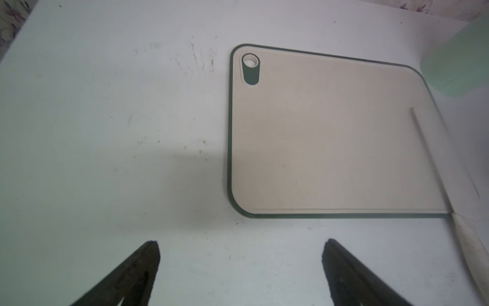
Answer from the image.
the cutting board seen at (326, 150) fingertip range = 22 centimeters.
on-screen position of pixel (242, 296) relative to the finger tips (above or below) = Below.
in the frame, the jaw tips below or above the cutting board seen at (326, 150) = Below.
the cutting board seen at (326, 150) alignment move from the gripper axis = 13 centimeters right, then 3 centimeters down.
